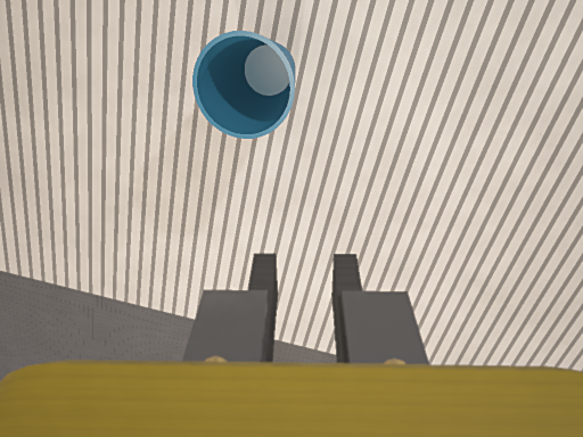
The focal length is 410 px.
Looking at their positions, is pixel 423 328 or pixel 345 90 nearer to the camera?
pixel 345 90

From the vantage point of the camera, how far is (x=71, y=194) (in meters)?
0.438

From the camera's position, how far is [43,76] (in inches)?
15.18

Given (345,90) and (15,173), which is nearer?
(345,90)

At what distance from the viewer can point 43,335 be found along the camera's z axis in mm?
1800

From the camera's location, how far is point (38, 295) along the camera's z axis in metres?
1.702

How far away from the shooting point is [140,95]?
0.383 m

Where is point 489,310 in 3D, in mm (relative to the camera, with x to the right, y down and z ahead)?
(213, 99, 441)

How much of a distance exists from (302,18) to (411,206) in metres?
0.198

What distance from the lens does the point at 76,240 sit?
0.463 m

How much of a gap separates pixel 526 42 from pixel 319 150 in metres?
0.189

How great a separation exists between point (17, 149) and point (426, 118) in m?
0.406

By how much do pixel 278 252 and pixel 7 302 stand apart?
1791 millimetres

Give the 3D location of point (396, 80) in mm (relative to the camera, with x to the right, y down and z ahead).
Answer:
(90, -119, 352)

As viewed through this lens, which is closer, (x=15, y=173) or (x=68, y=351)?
(x=15, y=173)

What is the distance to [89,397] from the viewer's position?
2.64 inches

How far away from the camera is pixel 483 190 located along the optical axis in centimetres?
38.5

